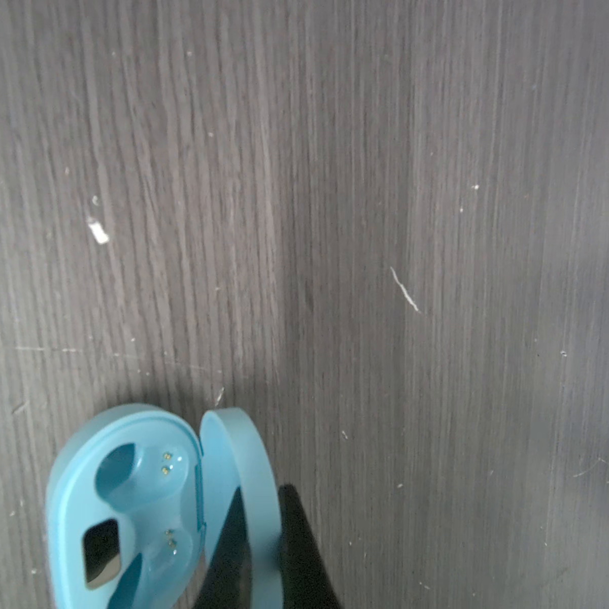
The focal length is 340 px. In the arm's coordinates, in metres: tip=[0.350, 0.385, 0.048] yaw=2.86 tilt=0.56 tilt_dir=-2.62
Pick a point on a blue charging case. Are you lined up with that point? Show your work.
Blue charging case: pixel (137, 474)
Spot straight below the gripper: (241, 454)
Gap right in the picture ≈ -0.034 m
Gap up in the picture ≈ 0.004 m
Picture right, in the arm's axes = (cos(yaw), sin(yaw)) = (cos(2.86), sin(2.86)) = (-0.961, 0.278)
Picture up, in the arm's axes = (-sin(yaw), cos(yaw)) = (-0.278, -0.961)
Move = gap right × picture right + gap up × picture up = -0.034 × (-0.961, 0.278) + 0.004 × (-0.278, -0.961) = (0.032, -0.013) m
New position = tip + move = (0.350, 0.385) + (0.032, -0.013) = (0.382, 0.372) m
Length of the move = √(0.032² + (-0.013)²) = 0.035 m
Lined up (within 0.02 m)? 0.035 ≥ 0.02, so no
